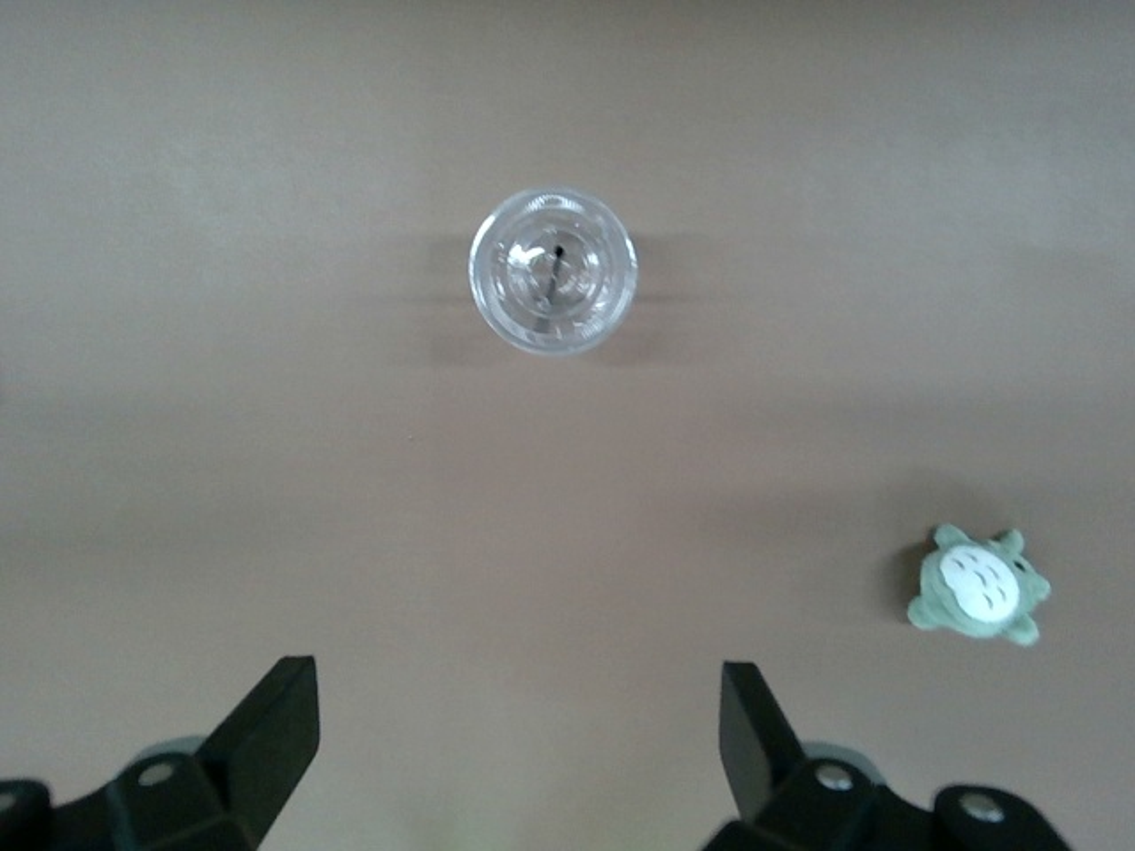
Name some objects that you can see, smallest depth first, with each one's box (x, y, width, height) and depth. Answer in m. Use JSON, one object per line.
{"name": "clear glass cup", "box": [468, 188, 170, 167], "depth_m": 0.414}
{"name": "green plush toy", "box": [908, 525, 144, 120], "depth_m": 0.542}

